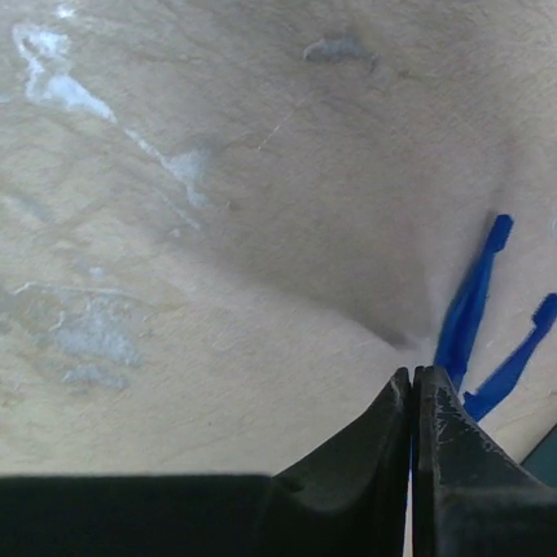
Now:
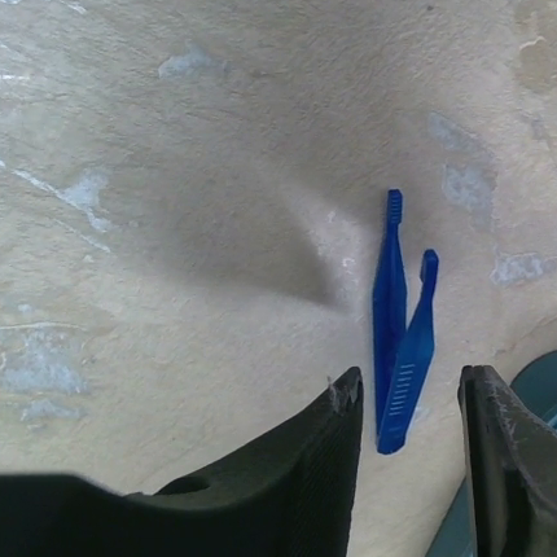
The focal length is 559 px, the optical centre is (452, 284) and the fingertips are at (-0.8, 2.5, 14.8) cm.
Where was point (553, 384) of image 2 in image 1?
out of view
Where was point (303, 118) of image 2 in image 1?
[437, 129]
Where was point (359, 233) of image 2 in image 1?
[455, 255]
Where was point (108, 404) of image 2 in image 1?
[153, 380]
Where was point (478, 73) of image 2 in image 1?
out of view
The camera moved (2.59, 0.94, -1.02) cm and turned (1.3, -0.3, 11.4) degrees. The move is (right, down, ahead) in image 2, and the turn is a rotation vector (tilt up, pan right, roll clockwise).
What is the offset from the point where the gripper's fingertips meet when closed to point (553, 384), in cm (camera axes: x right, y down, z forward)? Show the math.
Match in image 1: out of view, so can't triangulate
Depth by eye ~ 19.4 cm
Right of the camera = (x - centre x) * depth / focal length = (553 - 452) * 19.4 / 559 = 3.5 cm
Down from the camera = (y - centre y) * depth / focal length = (384 - 284) * 19.4 / 559 = 3.5 cm
From the fingertips = (right, down, depth) - fingertips = (3.5, 3.5, 19.4) - (-0.8, 2.5, 14.8) = (4.3, 1.0, 4.6) cm
Would the fingertips close on that exact spot? no
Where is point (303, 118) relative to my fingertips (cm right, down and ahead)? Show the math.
Match in image 1: (437, 129)
Lens distortion: small
Without the rotation = (437, 129) rotated by (-1.3, 0.3, -11.4) degrees = (411, 148)
Parallax in x = 411 - 303 = 108 px
Pixels from centre = 411 - 452 = -41 px
Depth = (focal length * move right - pixels from centre * move ahead) / parallax = (559 * 2.59 - (-41) * (-1.02)) / 108 = (1447.81 - 41.82) / 108 = 1405.99 / 108 = 13.0 cm
Right of the camera = (x - centre x) * depth / focal length = (303 - 452) * 13.0 / 559 = -3.5 cm
Down from the camera = (y - centre y) * depth / focal length = (118 - 284) * 13.0 / 559 = -3.9 cm
From the fingertips = (right, down, depth) - fingertips = (-3.5, -3.9, 13.0) - (-0.8, 2.5, 14.8) = (-2.7, -6.4, -1.8) cm
Would the fingertips close on that exact spot? no
